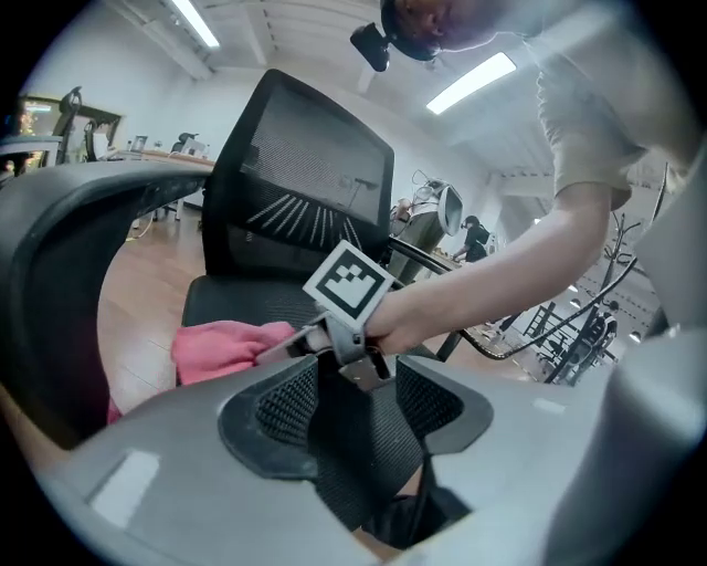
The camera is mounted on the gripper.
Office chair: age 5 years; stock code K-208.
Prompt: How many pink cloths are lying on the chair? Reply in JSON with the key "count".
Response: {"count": 1}

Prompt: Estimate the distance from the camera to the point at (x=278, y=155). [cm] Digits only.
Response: 28

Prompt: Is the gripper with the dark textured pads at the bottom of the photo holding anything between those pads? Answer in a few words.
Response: No, nothing

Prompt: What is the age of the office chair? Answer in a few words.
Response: 5 years

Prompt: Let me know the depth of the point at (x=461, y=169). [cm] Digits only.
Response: 240

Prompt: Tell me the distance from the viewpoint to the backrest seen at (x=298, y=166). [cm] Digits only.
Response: 31

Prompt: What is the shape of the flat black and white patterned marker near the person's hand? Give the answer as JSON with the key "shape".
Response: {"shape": "square"}

